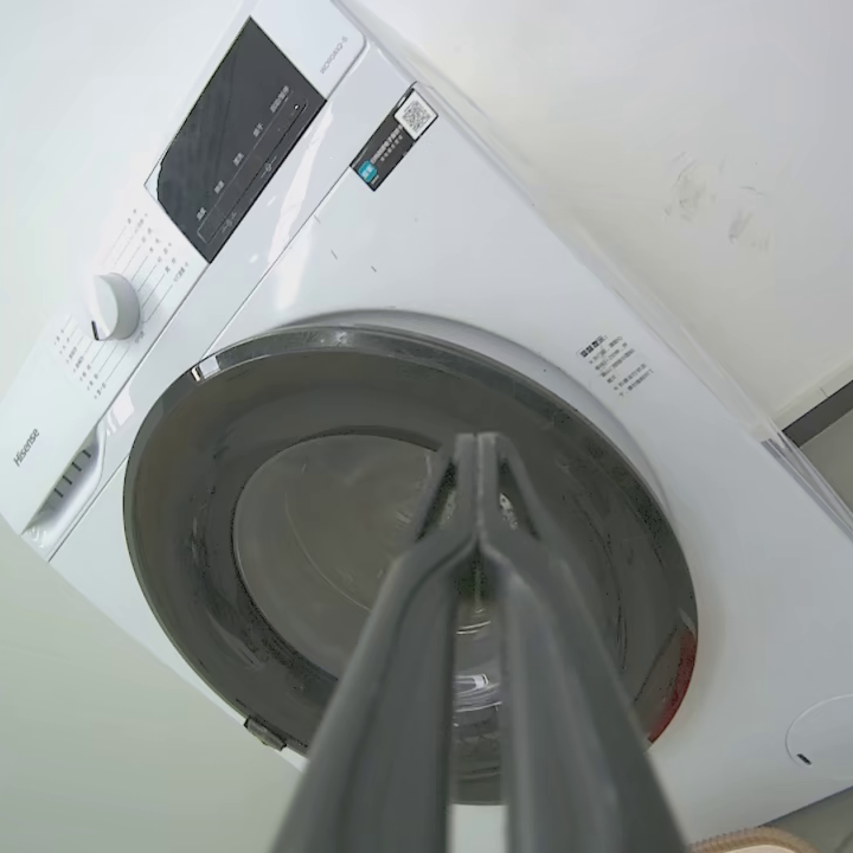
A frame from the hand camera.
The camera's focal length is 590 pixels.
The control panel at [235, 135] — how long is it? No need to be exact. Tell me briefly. around 149 millimetres
